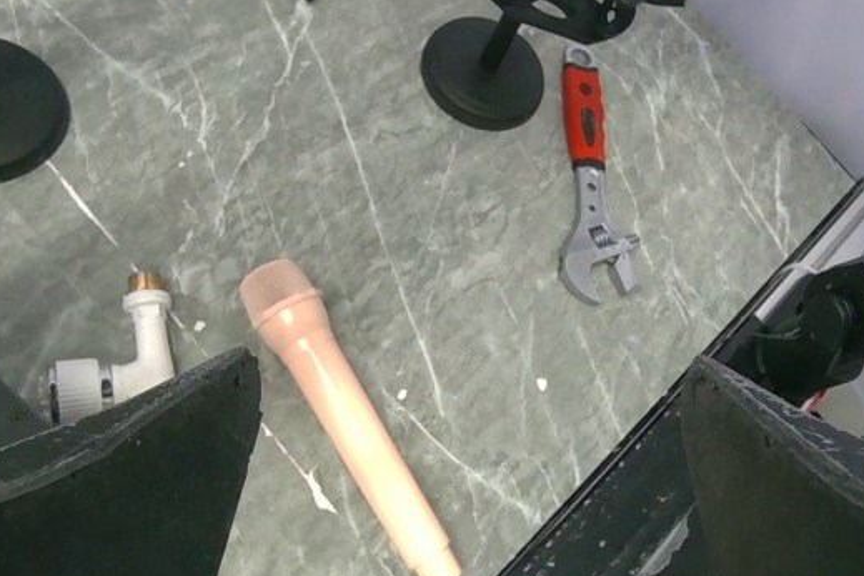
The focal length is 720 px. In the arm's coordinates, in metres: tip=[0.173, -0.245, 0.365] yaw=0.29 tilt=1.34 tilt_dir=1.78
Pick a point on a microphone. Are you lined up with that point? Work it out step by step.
Microphone: pixel (282, 302)
Going straight down, the gripper lands at: (295, 532)
Gap right in the picture ≈ -0.031 m
Gap up in the picture ≈ 0.131 m
Picture right, in the arm's axes = (cos(yaw), sin(yaw)) = (cos(0.29), sin(0.29)) = (0.958, 0.286)
Picture up, in the arm's axes = (-sin(yaw), cos(yaw)) = (-0.286, 0.958)
Move = gap right * picture right + gap up * picture up = -0.031 * (0.958, 0.286) + 0.131 * (-0.286, 0.958) = (-0.067, 0.117) m
Goal = tip + move = (0.173, -0.245) + (-0.067, 0.117) = (0.106, -0.128) m
Distance to move = sqrt((-0.067)^2 + 0.117^2) = 0.135 m
Lined up (within 0.02 m)? 0.135 >= 0.02, so no
